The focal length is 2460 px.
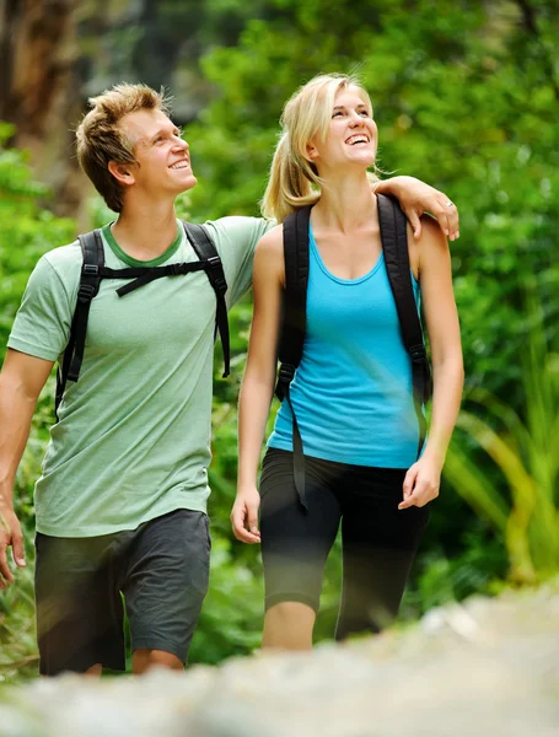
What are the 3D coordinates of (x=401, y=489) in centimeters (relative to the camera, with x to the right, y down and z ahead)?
(39, 39, 786)

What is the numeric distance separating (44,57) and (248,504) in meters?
16.1

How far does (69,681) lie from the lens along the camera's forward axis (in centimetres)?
453

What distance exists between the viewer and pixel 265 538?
7773 mm

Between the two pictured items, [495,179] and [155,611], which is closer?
[155,611]

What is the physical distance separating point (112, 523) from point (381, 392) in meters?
0.95

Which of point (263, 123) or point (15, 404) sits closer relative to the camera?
point (15, 404)

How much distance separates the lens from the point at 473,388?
19.2m

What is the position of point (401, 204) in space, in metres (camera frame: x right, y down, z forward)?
(0.40, -0.54, 8.15)

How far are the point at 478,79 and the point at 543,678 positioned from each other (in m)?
22.6

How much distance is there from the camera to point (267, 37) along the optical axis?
30.2m

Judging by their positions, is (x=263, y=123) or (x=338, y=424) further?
(x=263, y=123)

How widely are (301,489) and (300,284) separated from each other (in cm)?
66

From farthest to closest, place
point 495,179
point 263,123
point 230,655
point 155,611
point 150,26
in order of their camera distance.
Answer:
point 150,26
point 263,123
point 495,179
point 230,655
point 155,611

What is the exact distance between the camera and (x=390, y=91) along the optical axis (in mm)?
26219

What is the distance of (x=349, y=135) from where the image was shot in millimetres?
8070

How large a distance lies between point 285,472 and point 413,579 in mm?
14831

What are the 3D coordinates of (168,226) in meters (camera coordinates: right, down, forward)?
(-0.37, -0.48, 8.23)

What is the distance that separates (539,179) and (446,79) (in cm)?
367

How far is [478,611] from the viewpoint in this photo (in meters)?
4.71

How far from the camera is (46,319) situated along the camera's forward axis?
25.5 feet

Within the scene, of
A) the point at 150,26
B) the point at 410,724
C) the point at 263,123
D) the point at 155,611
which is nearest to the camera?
the point at 410,724

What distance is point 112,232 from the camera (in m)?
8.24
